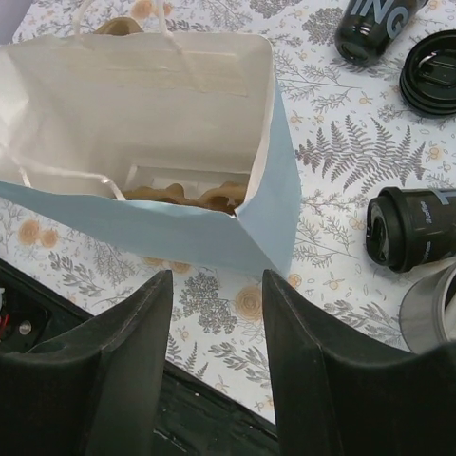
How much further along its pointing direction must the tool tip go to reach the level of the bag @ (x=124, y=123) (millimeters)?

258 mm.

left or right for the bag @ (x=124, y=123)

Left.

